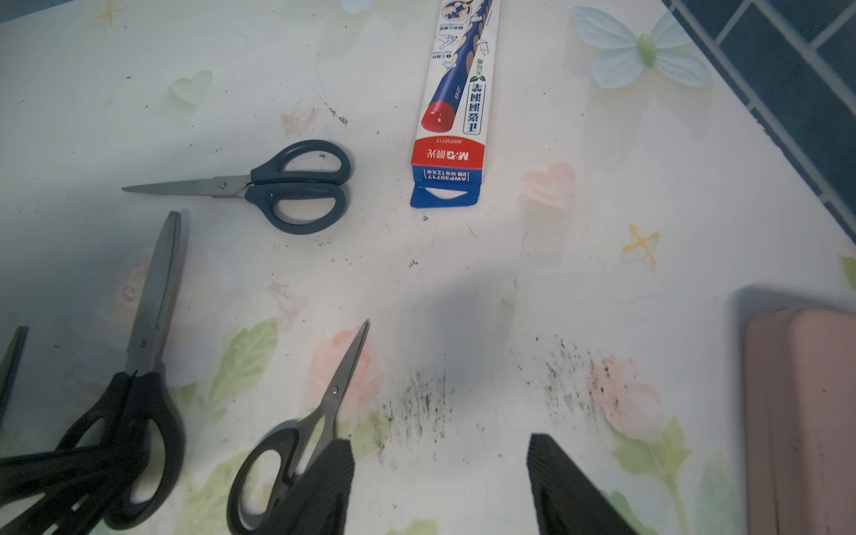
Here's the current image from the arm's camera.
Operator: If the end effector travels 6.2 centimeters straight along where it's pointed, does it stop short of the dark blue scissors @ column 286, row 186?
Robot: Yes.
Operator: If the end effector travels 10 centimeters straight along where it's pointed, does it stop short of the small black-handled scissors @ column 319, row 413?
Robot: No.
Operator: need to line up on the dark blue scissors @ column 286, row 186, how much each way
Robot: 10.2 centimeters to the left, then 4.5 centimeters up.
Operator: Right or left: which way to slide the gripper toward the small black-handled scissors @ column 319, row 413?
Robot: Left.
